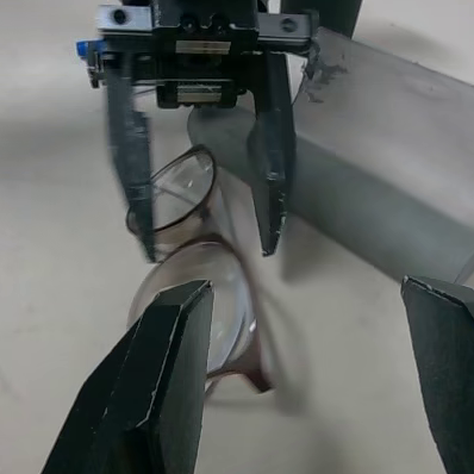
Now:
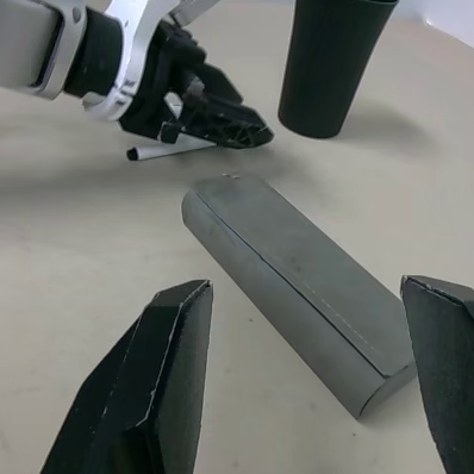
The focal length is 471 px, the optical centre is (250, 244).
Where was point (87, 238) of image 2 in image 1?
[83, 173]
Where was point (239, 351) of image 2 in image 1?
[269, 269]
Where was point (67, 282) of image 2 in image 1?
[64, 217]
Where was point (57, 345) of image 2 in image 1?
[59, 281]
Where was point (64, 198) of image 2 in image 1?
[54, 136]
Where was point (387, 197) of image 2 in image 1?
hidden
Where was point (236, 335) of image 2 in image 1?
[262, 252]
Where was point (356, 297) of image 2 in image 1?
[397, 189]
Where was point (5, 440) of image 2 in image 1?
[6, 383]
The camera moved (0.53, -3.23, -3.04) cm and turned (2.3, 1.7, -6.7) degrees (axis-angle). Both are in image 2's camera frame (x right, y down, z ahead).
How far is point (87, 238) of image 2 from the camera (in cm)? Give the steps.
Match in image 1: (83, 173)
Lens distortion: small
With the camera's turn undone = (83, 173) rotated by (-2.3, -1.7, 6.7) degrees = (77, 172)
Parallax in y = 172 − 238 = -66 px
Pixels from centre = 172 − 244 = -72 px
Depth = (focal length × move down − pixels from centre × move ahead) ÷ parallax = (471 × (-3.23) − (-72) × (-3.04)) ÷ (-66) = (-1521.33 − 218.88) ÷ (-66) = -1740.21 ÷ (-66) = 26.4 cm
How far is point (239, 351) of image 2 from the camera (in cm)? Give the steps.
Match in image 1: (269, 269)
Lens distortion: small
With the camera's turn undone = (269, 269) rotated by (-2.3, -1.7, 6.7) degrees = (251, 289)
Parallax in y = 289 − 351 = -62 px
Pixels from centre = 289 − 244 = 45 px
Depth = (focal length × move down − pixels from centre × move ahead) ÷ parallax = (471 × (-3.23) − 45 × (-3.04)) ÷ (-62) = (-1521.33 − (-136.8)) ÷ (-62) = -1384.53 ÷ (-62) = 22.3 cm
